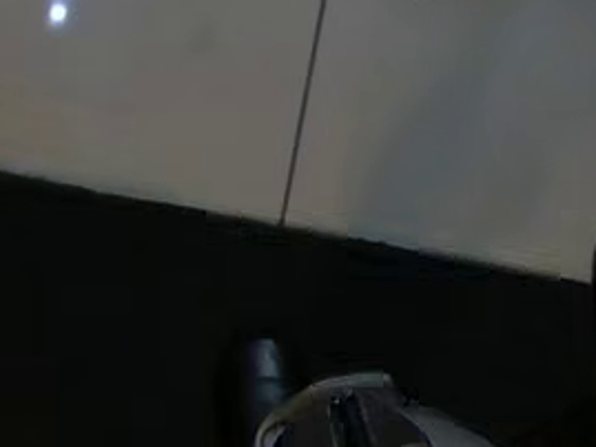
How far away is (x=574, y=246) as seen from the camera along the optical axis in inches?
27.38

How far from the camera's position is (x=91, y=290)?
0.67m

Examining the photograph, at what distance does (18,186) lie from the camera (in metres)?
0.67

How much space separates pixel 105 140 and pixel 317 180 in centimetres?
16.0

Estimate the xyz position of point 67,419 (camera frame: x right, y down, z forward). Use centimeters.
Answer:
(-17.4, 14.8, 66.7)

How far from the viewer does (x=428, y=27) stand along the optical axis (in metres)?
0.69

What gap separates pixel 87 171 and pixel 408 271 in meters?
0.25

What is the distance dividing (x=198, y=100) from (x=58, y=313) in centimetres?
18.9

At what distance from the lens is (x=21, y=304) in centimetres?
66.5

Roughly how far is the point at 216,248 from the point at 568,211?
26.9 centimetres

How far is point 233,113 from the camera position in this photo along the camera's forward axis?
2.240 feet

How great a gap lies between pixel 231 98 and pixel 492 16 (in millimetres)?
204

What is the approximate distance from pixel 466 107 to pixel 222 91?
0.598 ft

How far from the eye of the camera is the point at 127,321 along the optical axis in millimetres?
676

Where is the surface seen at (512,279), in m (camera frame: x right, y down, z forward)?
(0.164, 0.044, 0.693)

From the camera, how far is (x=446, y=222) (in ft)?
2.25

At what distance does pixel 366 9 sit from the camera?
689mm

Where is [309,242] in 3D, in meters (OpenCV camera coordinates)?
(0.008, 0.015, 0.685)
